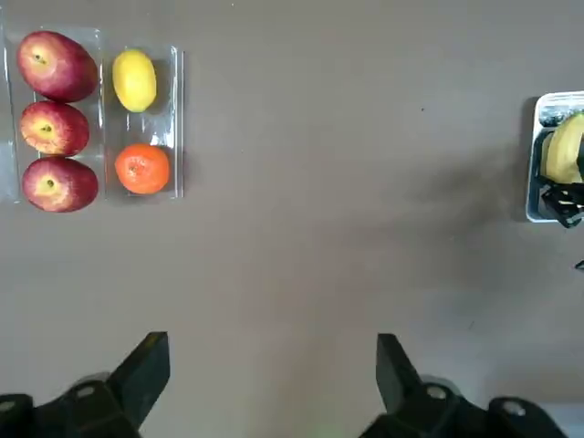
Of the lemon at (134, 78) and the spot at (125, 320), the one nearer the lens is the lemon at (134, 78).
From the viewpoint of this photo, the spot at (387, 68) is twenty-one inches away.
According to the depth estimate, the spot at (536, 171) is twenty-two inches from the camera.
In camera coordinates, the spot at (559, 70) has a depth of twenty-one inches.
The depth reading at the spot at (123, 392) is four inches.
